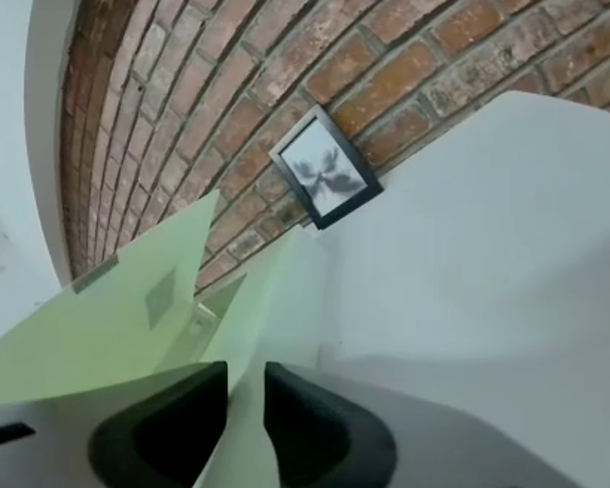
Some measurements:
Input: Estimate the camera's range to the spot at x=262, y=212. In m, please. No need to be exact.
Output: 0.44 m
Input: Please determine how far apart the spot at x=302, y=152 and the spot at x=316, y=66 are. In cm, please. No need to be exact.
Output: 13 cm
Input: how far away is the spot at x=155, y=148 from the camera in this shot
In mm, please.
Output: 399 mm
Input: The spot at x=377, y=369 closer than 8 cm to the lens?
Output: nope
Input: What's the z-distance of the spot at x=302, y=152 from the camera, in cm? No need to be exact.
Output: 33 cm
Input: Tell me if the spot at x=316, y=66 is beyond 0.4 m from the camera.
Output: nope
